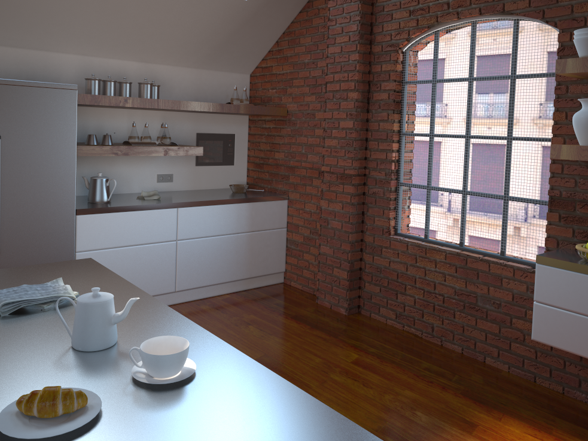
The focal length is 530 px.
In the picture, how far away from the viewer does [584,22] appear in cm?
289

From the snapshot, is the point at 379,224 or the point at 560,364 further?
the point at 379,224

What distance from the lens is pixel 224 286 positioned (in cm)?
485

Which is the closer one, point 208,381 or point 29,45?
point 208,381

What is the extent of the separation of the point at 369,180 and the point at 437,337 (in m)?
1.29

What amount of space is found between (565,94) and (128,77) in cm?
354

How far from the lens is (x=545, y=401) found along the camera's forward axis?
3.17m

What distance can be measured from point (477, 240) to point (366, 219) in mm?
3515

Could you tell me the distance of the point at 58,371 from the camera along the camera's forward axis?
133 centimetres

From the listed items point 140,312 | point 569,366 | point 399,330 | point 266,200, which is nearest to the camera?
point 140,312

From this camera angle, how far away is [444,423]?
2902mm

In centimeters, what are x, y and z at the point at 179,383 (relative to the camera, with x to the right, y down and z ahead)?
(-27, 38, 130)

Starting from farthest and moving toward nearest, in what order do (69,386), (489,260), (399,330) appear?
(399,330)
(489,260)
(69,386)

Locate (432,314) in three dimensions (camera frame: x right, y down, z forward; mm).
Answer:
(1014, 679, 3949)

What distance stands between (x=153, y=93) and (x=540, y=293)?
3.32m

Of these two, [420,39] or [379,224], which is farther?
[379,224]

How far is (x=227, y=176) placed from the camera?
18.0ft

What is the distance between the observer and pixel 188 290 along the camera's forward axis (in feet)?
15.1

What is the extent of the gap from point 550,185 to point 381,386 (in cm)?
158

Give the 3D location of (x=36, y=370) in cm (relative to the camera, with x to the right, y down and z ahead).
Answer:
(-62, 36, 134)

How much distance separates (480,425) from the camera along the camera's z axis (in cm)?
289

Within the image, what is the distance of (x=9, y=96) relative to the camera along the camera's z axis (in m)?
3.45

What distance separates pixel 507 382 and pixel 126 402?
2.82 m
